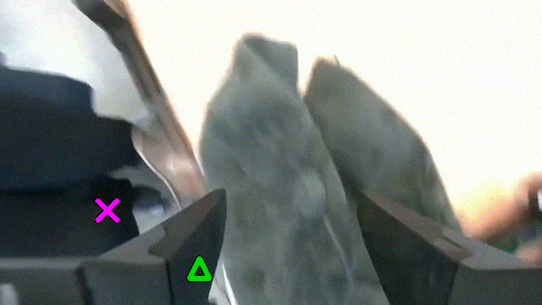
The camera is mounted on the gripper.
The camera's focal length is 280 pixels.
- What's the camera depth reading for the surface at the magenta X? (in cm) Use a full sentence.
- The distance between the lens and the surface at the magenta X is 39.6 cm.
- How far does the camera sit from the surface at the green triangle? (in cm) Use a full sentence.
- The surface at the green triangle appears at a camera distance of 7.5 cm.
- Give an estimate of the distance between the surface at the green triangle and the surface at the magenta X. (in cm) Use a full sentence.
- The surface at the green triangle and the surface at the magenta X are 39.0 cm apart.
